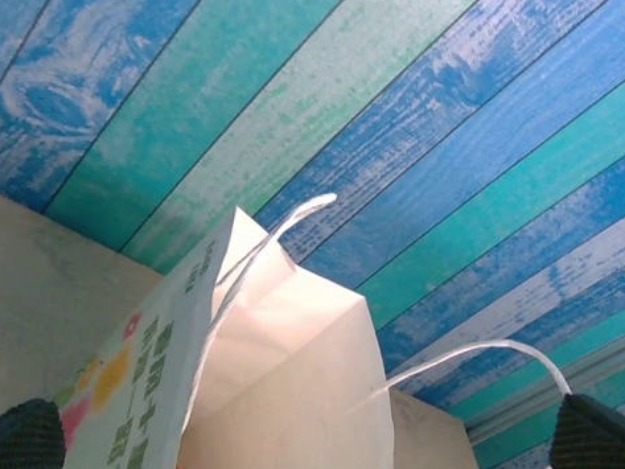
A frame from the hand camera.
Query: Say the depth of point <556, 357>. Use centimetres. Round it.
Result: Looks like 88 centimetres.
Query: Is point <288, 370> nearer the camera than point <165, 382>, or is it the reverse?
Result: Point <165, 382>.
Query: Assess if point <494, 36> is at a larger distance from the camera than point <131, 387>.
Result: yes
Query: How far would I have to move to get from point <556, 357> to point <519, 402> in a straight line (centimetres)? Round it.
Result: ~12 centimetres
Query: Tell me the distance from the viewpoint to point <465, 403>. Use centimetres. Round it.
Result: It's roughly 95 centimetres from the lens.
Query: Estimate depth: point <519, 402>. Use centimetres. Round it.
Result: Maybe 94 centimetres.
